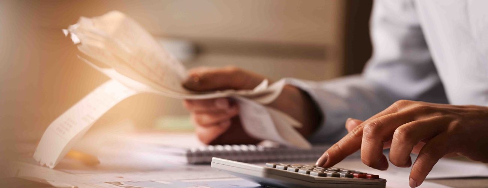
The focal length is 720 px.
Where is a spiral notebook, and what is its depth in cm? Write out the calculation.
Position in the image: (244, 153)
Edges: (158, 149), (322, 153)
Size in pixels = √((322 − 158)² + (153 − 149)²) = 164 px
Actual size ≈ 20.0 cm
Distance from the camera = focal length × actual size / size in pixels = 720 × 20.0 / 164 = 87.8 cm
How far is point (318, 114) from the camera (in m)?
1.118
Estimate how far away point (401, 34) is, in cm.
120.7
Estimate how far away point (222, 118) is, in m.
0.980
